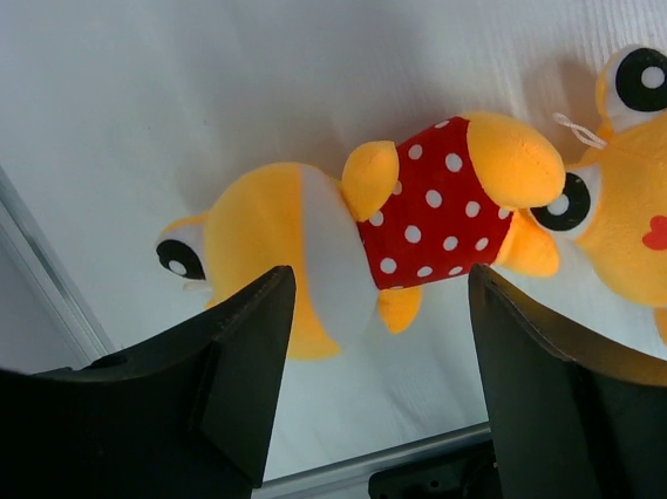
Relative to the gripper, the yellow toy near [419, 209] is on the right.
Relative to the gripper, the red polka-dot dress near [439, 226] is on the right.
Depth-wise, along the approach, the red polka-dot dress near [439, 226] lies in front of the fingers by 5.6 centimetres.
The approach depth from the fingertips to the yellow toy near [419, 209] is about 6.0 centimetres.
